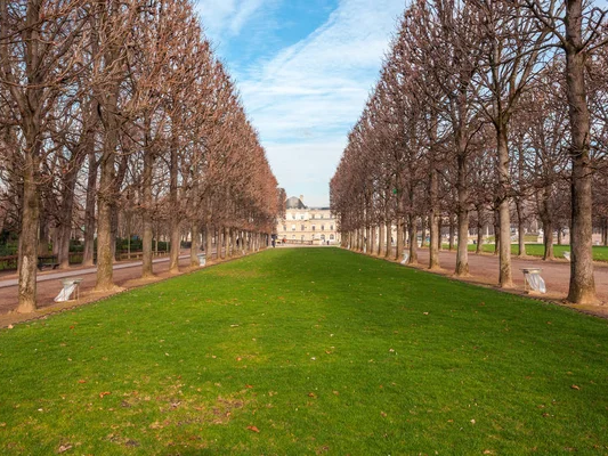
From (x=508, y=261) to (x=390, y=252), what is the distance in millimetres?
22212

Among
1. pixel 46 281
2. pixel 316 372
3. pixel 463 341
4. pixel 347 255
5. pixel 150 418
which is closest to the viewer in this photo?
pixel 150 418

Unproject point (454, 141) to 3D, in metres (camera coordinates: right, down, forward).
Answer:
(8.49, -4.86, 24.54)

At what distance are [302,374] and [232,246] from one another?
137ft

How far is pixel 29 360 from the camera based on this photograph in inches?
280

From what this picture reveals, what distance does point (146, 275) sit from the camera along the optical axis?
2172 centimetres

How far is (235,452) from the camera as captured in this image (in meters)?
4.31

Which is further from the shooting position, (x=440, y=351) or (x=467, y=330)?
(x=467, y=330)

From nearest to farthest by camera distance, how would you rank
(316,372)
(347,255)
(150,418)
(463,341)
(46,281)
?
(150,418), (316,372), (463,341), (46,281), (347,255)

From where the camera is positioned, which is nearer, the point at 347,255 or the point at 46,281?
the point at 46,281

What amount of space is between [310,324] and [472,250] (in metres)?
54.1

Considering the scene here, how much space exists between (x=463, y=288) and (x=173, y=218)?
610 inches

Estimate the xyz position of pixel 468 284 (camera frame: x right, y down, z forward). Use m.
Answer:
(6.80, 2.34, 18.00)

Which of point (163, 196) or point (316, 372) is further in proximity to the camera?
point (163, 196)

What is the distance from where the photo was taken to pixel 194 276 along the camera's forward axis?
2216 cm

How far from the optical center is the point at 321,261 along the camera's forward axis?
109 feet

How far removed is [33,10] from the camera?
451 inches

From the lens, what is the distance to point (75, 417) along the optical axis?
5.05 metres

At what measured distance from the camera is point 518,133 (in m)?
32.3

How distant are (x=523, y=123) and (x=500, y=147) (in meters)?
16.3

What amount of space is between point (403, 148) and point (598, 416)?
26.0 metres

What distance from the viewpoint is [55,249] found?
125ft

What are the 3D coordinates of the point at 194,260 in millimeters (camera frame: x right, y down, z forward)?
(-7435, 2209, 29762)
